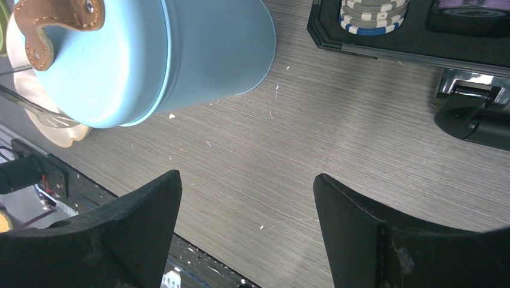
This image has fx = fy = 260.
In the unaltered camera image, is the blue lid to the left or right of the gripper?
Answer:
Left
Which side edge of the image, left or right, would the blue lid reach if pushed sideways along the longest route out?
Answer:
Right
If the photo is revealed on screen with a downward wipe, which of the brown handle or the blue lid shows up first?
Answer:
The brown handle
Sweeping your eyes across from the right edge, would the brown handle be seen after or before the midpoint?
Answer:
After
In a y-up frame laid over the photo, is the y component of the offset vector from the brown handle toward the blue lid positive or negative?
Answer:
Negative
